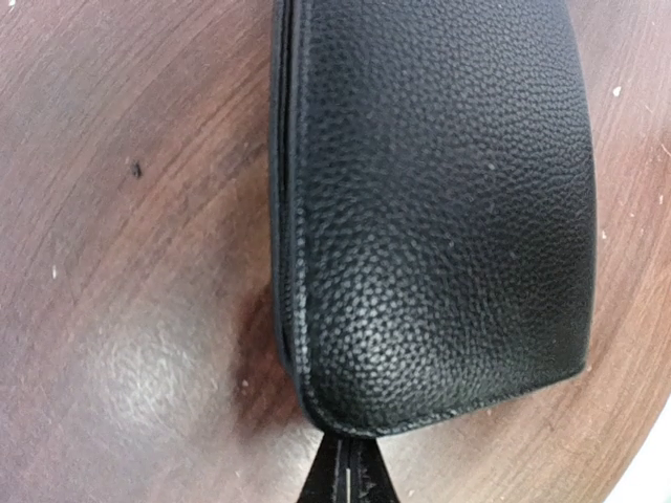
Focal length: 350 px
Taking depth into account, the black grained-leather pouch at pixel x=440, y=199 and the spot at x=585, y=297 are 6.1 cm apart.
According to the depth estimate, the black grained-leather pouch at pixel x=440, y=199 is 8.3 cm from the camera.
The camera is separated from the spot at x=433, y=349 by 8.3 cm.
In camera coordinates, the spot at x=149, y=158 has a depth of 9.0 cm.
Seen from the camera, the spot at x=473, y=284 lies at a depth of 8.5 cm.
